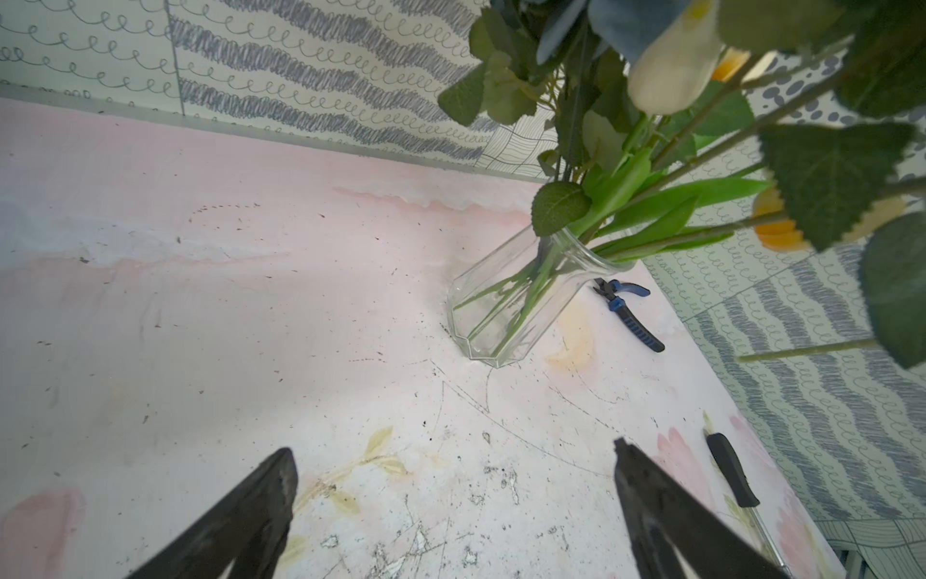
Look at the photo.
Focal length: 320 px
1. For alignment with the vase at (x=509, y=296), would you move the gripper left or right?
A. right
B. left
A.
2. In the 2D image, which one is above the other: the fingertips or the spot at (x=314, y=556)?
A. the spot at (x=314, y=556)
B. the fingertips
B.
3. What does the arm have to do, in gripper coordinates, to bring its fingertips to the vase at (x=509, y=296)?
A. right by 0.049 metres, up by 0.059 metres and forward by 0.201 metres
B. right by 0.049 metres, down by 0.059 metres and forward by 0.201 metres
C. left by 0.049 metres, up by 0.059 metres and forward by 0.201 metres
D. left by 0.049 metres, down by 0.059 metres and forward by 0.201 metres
B.
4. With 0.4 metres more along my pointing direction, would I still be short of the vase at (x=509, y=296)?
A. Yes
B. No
B.
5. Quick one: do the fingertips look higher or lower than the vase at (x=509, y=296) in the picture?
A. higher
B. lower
B.
